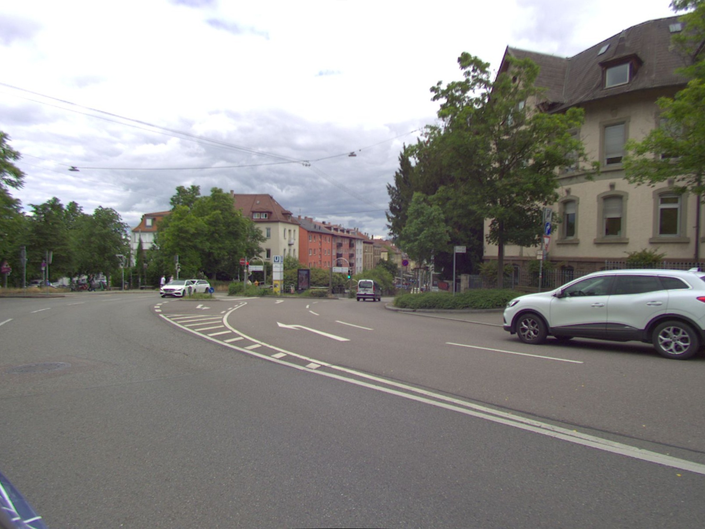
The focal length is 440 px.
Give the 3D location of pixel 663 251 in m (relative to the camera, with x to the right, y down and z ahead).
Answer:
(14.91, -0.58, 21.38)

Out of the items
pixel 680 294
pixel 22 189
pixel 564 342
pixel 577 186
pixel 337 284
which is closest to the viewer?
pixel 680 294

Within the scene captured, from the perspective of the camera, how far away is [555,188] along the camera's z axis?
19209 mm

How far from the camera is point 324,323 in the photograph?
49.9 ft

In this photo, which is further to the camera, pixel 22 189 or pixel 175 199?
pixel 175 199

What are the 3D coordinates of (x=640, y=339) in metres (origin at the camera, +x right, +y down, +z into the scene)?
(5.29, 1.34, 8.19)

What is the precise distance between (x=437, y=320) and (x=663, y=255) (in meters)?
11.9

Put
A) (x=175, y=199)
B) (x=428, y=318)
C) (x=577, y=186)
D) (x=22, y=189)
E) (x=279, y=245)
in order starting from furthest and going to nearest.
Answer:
(x=279, y=245)
(x=175, y=199)
(x=22, y=189)
(x=577, y=186)
(x=428, y=318)

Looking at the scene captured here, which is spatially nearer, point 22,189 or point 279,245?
point 22,189

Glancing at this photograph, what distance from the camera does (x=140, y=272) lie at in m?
67.6

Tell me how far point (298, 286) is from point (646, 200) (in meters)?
31.4

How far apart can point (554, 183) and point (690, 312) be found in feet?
46.4

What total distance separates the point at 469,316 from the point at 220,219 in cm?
4148

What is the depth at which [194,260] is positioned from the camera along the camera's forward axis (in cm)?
5006

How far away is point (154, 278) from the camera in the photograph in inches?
2617

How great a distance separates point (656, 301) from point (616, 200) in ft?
55.9

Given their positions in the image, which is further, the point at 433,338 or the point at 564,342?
the point at 433,338

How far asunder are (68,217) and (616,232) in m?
74.5

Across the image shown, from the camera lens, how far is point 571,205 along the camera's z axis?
974 inches

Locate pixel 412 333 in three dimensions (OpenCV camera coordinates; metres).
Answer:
(1.67, 1.87, 12.26)

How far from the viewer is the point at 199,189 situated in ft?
224

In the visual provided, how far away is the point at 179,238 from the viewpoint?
49.5 m

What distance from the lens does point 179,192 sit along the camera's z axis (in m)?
67.0
